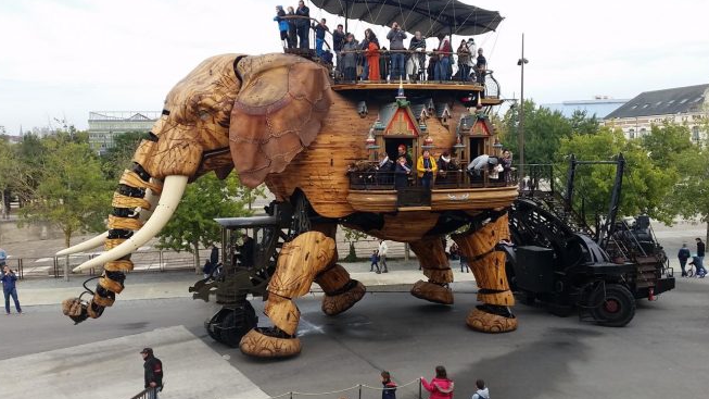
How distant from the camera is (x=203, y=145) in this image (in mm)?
13095

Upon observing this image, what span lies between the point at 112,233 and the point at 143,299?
25.1 ft

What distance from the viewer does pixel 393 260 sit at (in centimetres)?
2611

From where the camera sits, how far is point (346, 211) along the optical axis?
532 inches

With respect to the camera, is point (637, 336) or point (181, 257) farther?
point (181, 257)

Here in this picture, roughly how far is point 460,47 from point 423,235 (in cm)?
482

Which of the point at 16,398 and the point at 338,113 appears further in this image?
the point at 338,113

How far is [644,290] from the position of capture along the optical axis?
1649 cm

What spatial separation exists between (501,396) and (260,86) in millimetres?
7956

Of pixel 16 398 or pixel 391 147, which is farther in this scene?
pixel 391 147

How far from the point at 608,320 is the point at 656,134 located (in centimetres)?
2563

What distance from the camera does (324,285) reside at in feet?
54.7

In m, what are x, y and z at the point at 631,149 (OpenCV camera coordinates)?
(12.82, -2.31, 27.43)

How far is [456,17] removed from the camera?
16.2 metres

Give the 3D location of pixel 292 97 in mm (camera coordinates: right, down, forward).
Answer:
(-1326, -2190, 12838)

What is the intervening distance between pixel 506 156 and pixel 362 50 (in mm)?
4485

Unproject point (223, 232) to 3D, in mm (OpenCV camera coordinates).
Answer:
(-3358, 833, 15323)

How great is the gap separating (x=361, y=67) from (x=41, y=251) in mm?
27276

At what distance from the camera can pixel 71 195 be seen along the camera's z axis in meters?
24.8

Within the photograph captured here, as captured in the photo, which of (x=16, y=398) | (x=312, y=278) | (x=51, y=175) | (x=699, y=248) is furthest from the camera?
(x=51, y=175)

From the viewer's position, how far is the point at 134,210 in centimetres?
1243

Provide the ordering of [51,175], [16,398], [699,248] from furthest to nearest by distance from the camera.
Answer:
1. [51,175]
2. [699,248]
3. [16,398]

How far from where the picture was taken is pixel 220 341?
14045 millimetres
